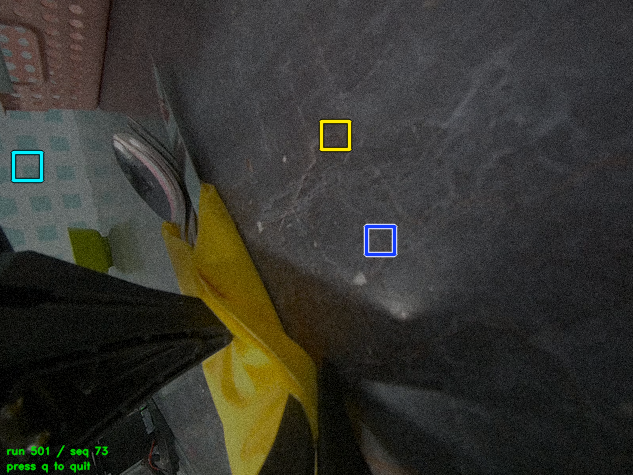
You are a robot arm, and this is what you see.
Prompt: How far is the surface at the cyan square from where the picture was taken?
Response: 21.8 inches

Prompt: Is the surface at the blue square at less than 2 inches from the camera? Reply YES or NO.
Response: NO

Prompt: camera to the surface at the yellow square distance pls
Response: 3.0 inches

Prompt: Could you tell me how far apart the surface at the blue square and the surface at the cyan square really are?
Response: 31.7 inches

